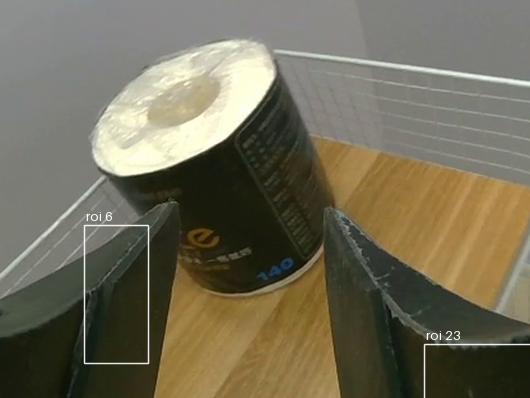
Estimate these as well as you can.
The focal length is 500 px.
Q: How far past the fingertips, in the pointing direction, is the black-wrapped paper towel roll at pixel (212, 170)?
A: about 5.0 centimeters
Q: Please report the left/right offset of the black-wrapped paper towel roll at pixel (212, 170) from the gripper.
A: left: 1.9 centimeters
